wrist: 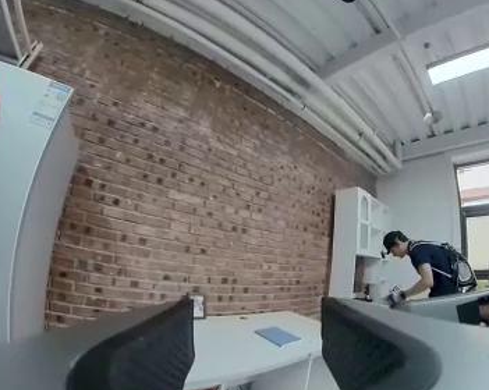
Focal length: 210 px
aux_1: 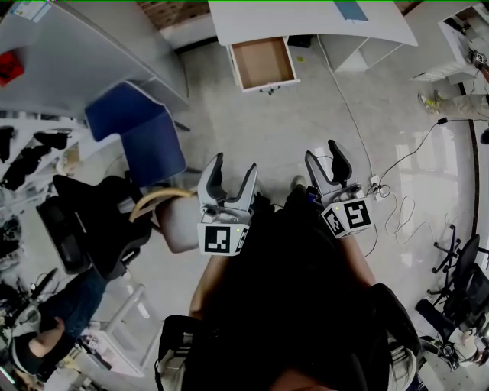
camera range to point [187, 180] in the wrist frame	126 cm
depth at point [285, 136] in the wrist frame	181 cm
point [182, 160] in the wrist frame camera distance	126 cm
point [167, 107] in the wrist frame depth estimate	124 cm
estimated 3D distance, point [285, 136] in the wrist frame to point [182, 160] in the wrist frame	97 cm
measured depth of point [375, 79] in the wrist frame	172 cm
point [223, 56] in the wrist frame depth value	135 cm
